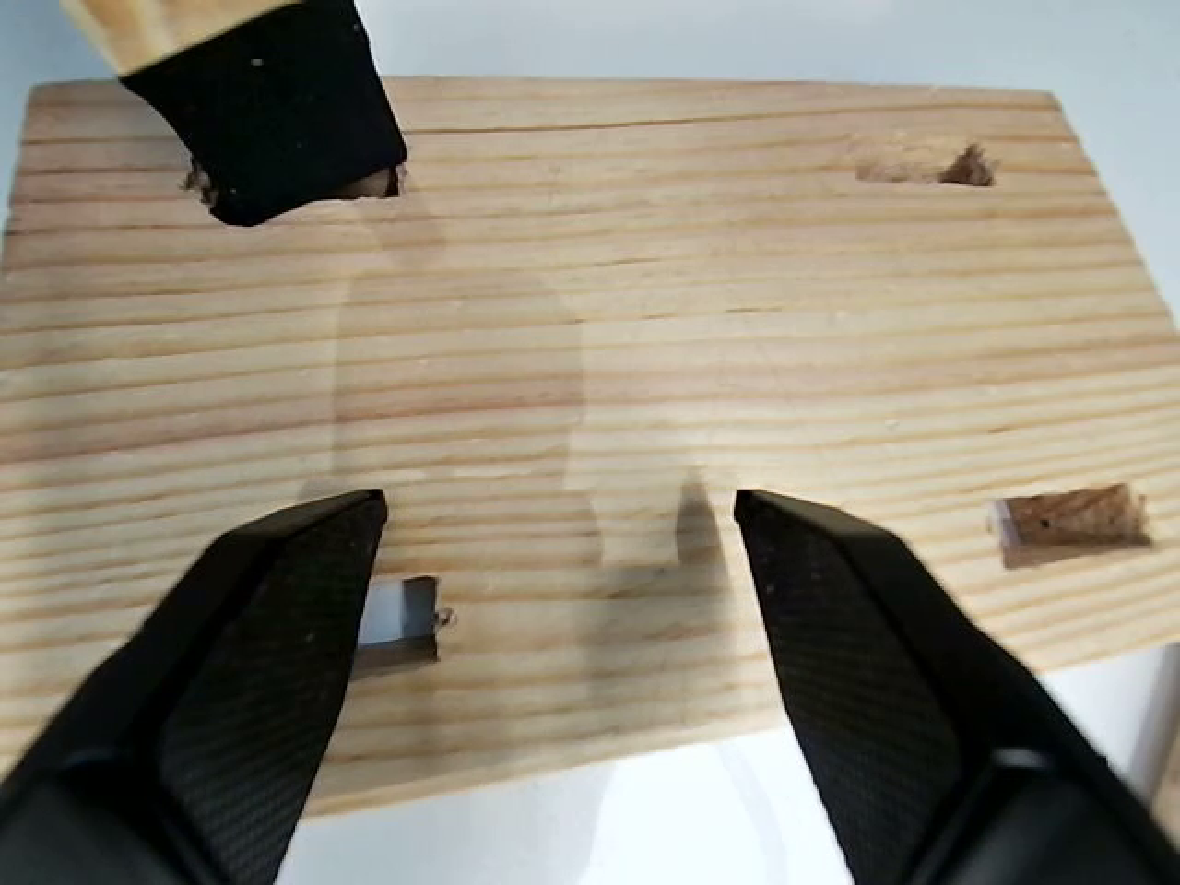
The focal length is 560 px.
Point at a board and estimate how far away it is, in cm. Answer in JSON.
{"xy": [637, 303], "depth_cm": 12.2}
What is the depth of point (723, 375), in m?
0.12
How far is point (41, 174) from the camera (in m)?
0.11
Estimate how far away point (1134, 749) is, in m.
0.11
